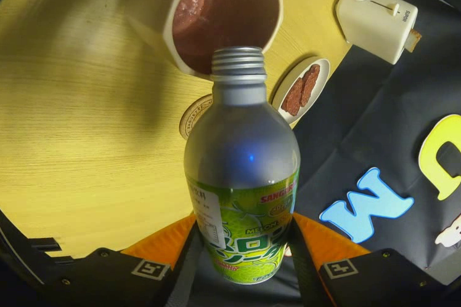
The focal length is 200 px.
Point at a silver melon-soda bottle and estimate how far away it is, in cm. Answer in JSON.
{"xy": [241, 158], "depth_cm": 8.4}
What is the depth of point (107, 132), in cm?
22.0
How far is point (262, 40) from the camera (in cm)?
14.6
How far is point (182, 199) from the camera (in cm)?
48.4
